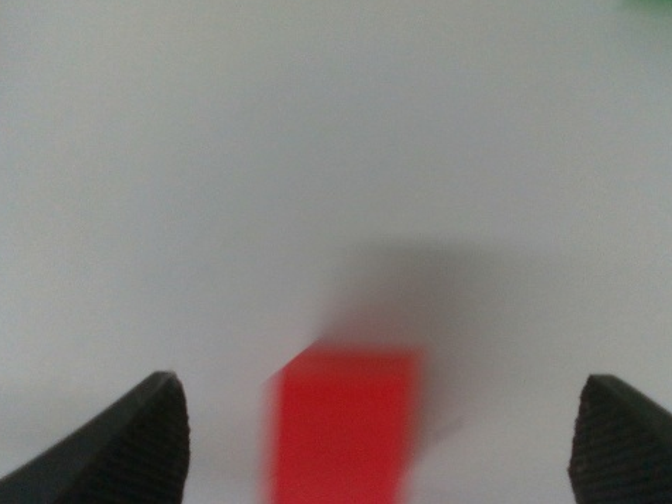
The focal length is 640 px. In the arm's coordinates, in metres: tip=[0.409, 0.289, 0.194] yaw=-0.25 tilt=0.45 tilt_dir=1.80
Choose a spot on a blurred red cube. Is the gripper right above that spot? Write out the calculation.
Blurred red cube: at (346, 407)
Going straight down, the gripper lands at: (444, 337)
Gap right in the image: about -0.034 m
Gap up in the image: about -0.023 m
Image right, in the arm's axes = (cos(yaw), sin(yaw)) = (cos(-0.25), sin(-0.25)) = (0.969, -0.247)
Image up, in the arm's axes = (-sin(yaw), cos(yaw)) = (0.247, 0.969)
Move = gap right * image right + gap up * image up = -0.034 * (0.969, -0.247) + (-0.023) * (0.247, 0.969) = (-0.039, -0.014) m
New position = tip + move = (0.409, 0.289) + (-0.039, -0.014) = (0.370, 0.275) m
Distance to move = sqrt((-0.039)^2 + (-0.014)^2) = 0.041 m
Lined up (within 0.02 m)? 0.041 >= 0.02, so no
